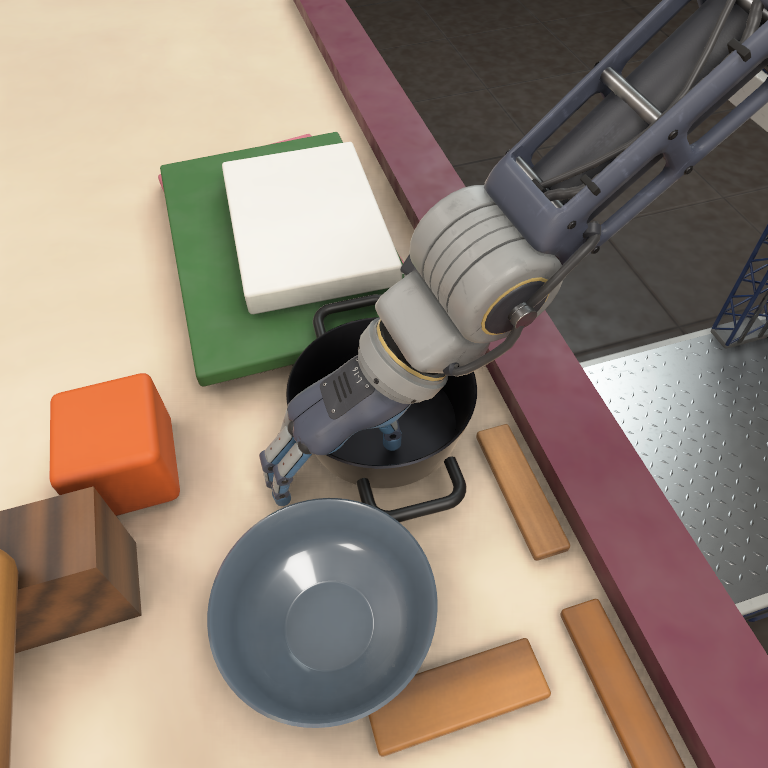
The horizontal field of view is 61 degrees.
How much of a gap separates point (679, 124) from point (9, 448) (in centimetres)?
56.7

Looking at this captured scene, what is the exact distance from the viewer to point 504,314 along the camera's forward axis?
37.9 centimetres

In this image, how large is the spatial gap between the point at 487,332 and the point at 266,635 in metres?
0.26

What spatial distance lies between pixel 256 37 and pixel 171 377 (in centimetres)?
69.5

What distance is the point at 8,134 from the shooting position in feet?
2.91

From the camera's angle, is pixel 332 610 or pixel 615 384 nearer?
pixel 332 610

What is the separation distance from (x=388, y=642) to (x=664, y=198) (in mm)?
2063

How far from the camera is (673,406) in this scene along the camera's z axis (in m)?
1.40

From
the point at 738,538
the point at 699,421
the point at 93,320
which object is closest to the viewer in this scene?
the point at 93,320

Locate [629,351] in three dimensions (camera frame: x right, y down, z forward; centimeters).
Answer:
(56.3, -7.4, 149.9)

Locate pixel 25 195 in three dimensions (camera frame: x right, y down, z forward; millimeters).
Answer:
(-439, -231, 800)

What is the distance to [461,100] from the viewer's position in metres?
2.53

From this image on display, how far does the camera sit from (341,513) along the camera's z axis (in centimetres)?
47.7

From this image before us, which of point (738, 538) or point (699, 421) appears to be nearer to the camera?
point (738, 538)

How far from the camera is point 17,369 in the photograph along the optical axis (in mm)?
629

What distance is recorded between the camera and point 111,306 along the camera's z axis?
2.225 ft

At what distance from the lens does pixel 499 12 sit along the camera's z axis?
9.841 feet

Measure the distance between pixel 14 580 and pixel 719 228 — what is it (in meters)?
2.15

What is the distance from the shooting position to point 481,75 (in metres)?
2.65

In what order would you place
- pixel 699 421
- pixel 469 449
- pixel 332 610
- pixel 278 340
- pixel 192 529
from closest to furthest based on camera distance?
pixel 332 610
pixel 192 529
pixel 469 449
pixel 278 340
pixel 699 421

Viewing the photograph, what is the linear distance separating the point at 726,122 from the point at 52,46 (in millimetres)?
1071

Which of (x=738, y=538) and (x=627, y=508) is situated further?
(x=738, y=538)

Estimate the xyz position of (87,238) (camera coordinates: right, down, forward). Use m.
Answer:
(-0.339, -0.166, 0.747)
